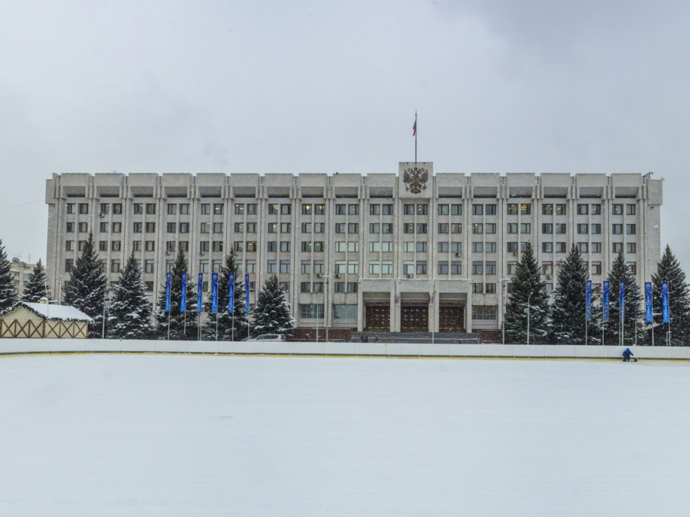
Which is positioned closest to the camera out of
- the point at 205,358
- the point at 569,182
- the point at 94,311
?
the point at 205,358

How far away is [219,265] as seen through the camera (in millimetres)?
72100

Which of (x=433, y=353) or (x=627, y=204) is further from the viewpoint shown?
(x=627, y=204)

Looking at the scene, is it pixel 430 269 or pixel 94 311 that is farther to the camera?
pixel 430 269

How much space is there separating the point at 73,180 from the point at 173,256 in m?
15.6

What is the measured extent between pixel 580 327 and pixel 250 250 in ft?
127

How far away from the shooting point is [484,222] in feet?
245

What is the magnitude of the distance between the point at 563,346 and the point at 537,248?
123 feet

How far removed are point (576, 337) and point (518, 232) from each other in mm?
19623

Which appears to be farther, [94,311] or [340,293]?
[340,293]

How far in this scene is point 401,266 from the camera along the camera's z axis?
74.3m

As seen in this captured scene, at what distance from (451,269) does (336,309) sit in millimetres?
14362

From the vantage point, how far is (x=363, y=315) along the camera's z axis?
73.0 metres

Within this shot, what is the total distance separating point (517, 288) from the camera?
2307 inches

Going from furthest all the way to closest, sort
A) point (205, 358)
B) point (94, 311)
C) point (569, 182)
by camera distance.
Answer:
1. point (569, 182)
2. point (94, 311)
3. point (205, 358)

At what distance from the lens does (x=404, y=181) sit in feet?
243

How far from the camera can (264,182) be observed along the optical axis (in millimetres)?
75780

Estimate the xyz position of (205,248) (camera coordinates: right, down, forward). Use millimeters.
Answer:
(-16871, -1191, 76388)

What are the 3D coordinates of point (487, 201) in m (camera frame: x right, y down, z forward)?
(16.99, -6.78, 74.75)

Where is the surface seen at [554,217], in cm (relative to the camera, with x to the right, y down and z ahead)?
(2478, -483, 7388)

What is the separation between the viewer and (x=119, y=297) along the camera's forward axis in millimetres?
57378

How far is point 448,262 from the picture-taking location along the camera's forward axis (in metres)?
74.3

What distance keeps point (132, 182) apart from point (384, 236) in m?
31.3
